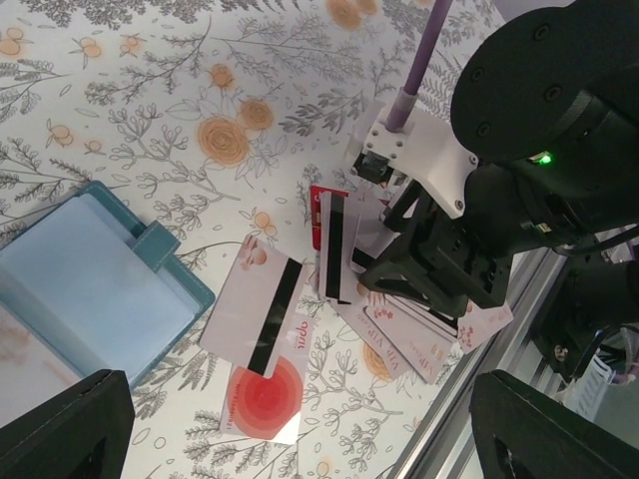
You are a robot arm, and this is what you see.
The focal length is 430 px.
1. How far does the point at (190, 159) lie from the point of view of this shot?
297 mm
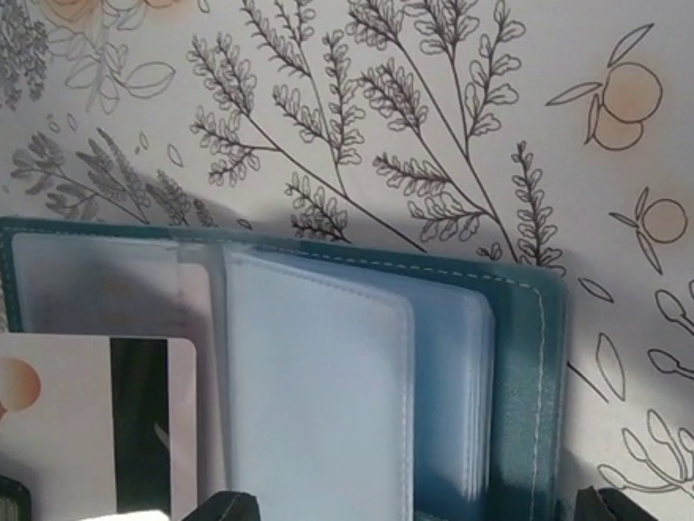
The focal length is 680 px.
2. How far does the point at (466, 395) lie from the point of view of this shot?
114 mm
